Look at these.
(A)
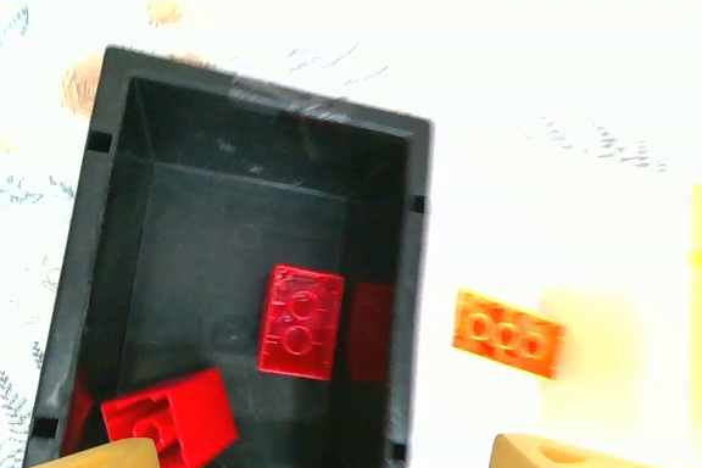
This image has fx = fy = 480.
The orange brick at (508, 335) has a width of thirty millimetres.
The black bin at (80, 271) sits one hundred forty-six millimetres from the camera.
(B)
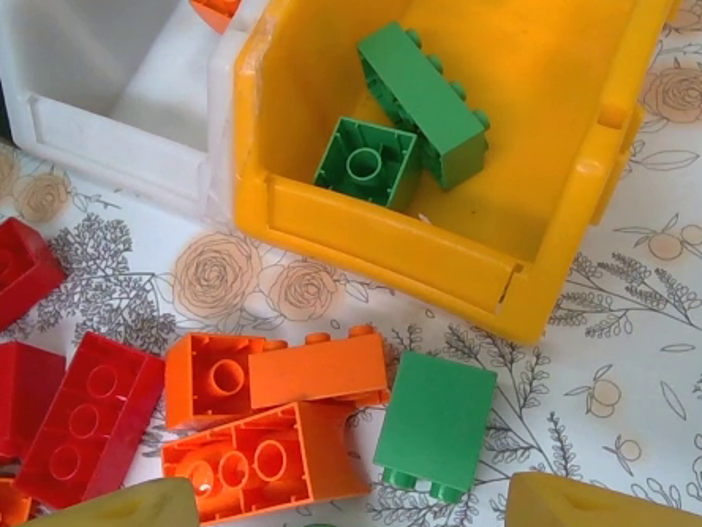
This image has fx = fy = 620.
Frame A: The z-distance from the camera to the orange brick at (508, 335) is two hundred forty-nine millimetres.
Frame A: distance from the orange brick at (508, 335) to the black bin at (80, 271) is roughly two hundred four millimetres
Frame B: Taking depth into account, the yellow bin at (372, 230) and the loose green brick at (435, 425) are sixty-eight millimetres apart.
